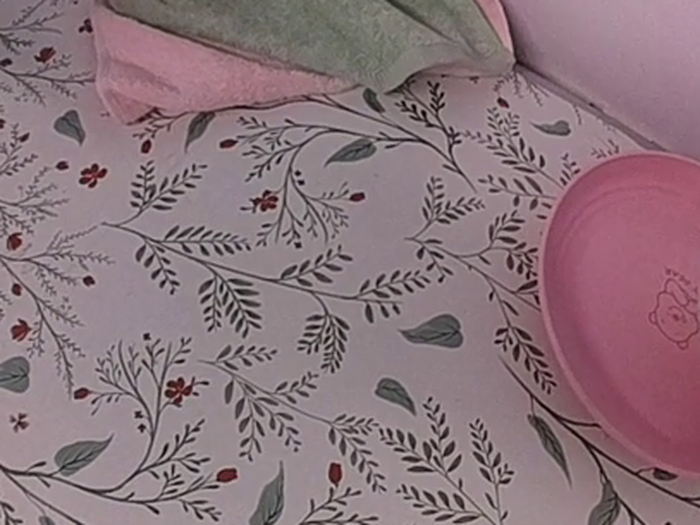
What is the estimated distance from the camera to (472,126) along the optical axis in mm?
355

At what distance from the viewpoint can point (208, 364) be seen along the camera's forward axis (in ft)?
0.912

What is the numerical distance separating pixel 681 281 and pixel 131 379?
0.309 m

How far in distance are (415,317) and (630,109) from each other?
0.226 metres

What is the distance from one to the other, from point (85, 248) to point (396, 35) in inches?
8.51

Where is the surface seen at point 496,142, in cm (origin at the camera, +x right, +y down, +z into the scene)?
(9.0, -7.5, 35.1)

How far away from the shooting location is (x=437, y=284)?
0.304m

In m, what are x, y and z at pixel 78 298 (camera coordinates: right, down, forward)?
(-0.144, 0.018, 0.288)

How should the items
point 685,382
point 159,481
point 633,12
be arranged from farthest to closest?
point 633,12 → point 685,382 → point 159,481

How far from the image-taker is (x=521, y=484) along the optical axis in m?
0.259

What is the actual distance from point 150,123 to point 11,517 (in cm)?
23.7

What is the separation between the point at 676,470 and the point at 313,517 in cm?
17.4

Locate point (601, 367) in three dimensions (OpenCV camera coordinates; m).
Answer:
(0.130, 0.054, 0.282)

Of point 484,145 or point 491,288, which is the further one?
point 484,145

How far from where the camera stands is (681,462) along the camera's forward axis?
0.809 feet

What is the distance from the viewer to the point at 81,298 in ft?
0.946

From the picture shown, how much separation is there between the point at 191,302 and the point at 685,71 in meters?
0.331

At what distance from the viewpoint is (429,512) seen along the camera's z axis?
25.2 centimetres

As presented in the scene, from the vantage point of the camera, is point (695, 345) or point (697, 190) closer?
point (695, 345)

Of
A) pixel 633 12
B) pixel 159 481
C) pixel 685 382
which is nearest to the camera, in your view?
pixel 159 481

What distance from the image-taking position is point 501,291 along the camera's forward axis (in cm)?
30.5

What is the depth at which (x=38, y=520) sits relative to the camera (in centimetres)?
23.6

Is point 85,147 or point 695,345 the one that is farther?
point 85,147
